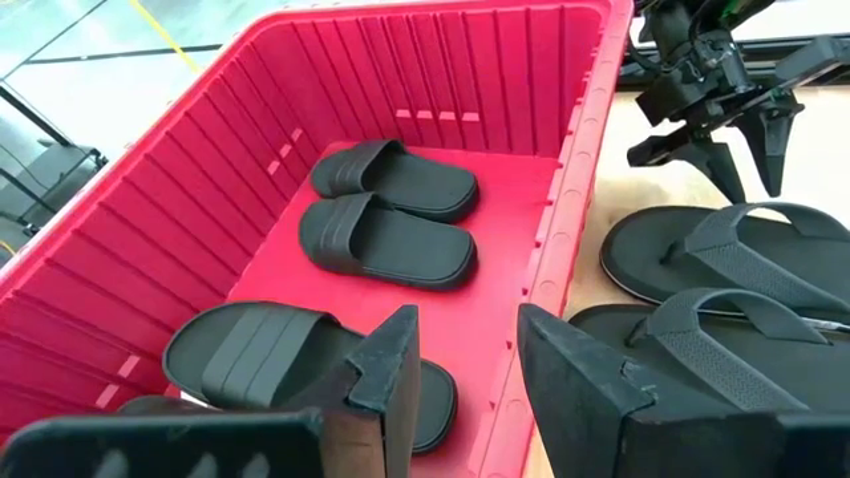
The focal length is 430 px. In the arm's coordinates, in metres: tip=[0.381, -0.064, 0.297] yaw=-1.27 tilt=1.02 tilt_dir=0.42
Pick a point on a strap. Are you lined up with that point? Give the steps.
Strap: pixel (253, 360)
Where the gripper would land if lowered straight down: (499, 429)
Offset right in the image: about -0.198 m
Offset up in the image: about 0.085 m
Image right, in the arm's axes = (cos(yaw), sin(yaw)) = (cos(-1.27), sin(-1.27)) = (0.296, -0.955)
Image up, in the arm's axes = (-sin(yaw), cos(yaw)) = (0.955, 0.296)
Move = offset right * image right + offset up * image up = -0.198 * (0.296, -0.955) + 0.085 * (0.955, 0.296) = (0.023, 0.214) m
Goal = tip + move = (0.381, -0.064) + (0.023, 0.214) = (0.404, 0.150) m
Distance to move = sqrt(0.023^2 + 0.214^2) = 0.215 m
Lined up (within 0.02 m)? 0.215 >= 0.02, so no
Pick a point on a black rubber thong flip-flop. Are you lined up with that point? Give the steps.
Black rubber thong flip-flop: pixel (680, 247)
Where the gripper would land if lowered straight down: (499, 429)
Offset right in the image: about 0.179 m
Offset up in the image: about 0.192 m
Image right, in the arm's axes = (cos(yaw), sin(yaw)) = (cos(-1.27), sin(-1.27)) = (0.296, -0.955)
Image up, in the arm's axes = (-sin(yaw), cos(yaw)) = (0.955, 0.296)
Move = offset right * image right + offset up * image up = 0.179 * (0.296, -0.955) + 0.192 * (0.955, 0.296) = (0.236, -0.114) m
Goal = tip + move = (0.381, -0.064) + (0.236, -0.114) = (0.617, -0.178) m
Distance to move = sqrt(0.236^2 + (-0.114)^2) = 0.262 m
Lined up (within 0.02 m)? 0.262 >= 0.02, so no
